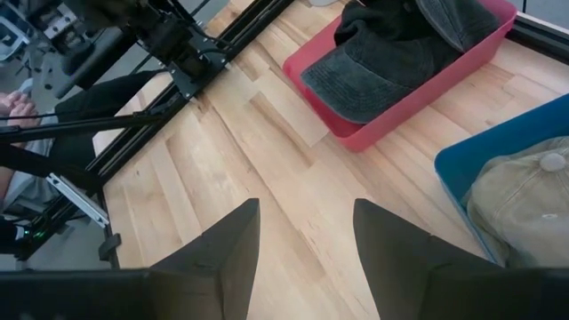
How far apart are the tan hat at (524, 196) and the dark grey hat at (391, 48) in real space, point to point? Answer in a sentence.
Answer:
The distance is about 22.2cm.
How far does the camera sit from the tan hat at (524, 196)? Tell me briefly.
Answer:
25.8cm, roughly.
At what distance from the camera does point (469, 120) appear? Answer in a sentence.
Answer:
I'd say 36.7cm.
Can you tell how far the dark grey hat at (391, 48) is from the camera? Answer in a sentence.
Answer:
It's 36.6cm away.
